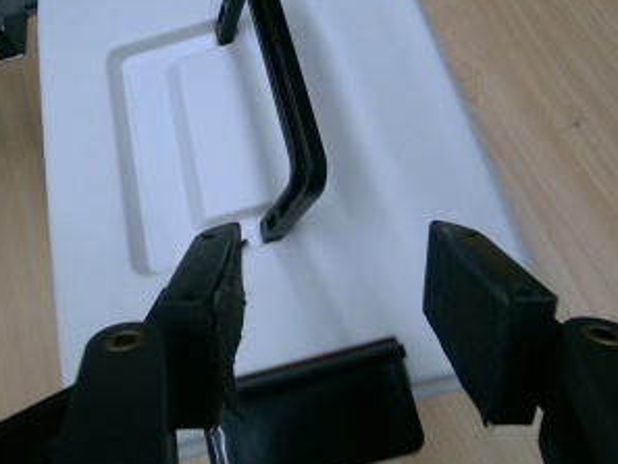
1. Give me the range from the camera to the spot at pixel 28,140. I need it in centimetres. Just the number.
36.3
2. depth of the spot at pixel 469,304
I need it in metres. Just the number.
0.080
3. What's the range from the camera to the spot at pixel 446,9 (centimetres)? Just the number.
36.1
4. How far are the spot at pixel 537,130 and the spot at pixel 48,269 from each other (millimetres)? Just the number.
369
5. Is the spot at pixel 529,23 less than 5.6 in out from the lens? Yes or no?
No
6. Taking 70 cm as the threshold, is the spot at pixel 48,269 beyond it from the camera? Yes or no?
No
